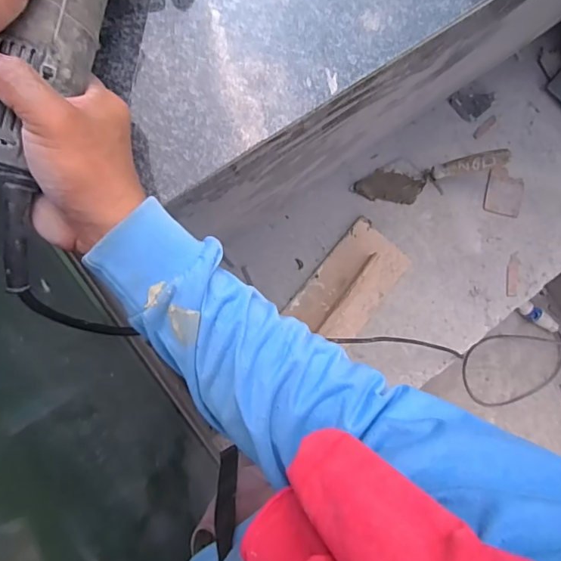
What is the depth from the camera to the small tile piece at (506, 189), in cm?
87.3
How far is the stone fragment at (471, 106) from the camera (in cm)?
86.0
